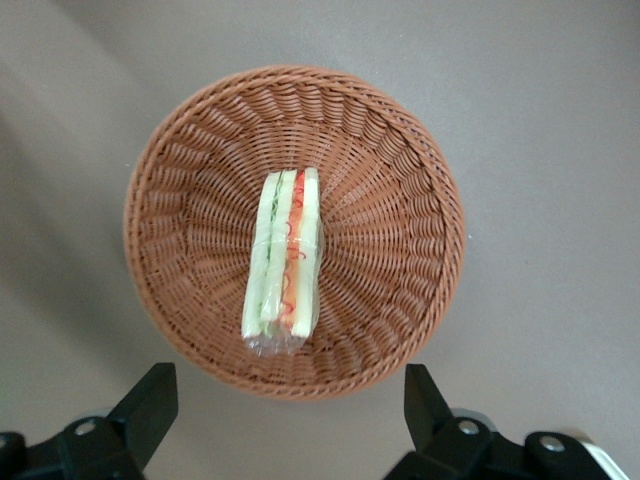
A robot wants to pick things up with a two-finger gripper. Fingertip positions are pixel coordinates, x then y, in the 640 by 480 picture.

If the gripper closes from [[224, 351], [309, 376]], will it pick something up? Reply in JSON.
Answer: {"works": false, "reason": "misses"}

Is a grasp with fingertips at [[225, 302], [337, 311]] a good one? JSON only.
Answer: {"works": true}

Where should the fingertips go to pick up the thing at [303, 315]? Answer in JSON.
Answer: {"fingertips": [[234, 288], [328, 299]]}

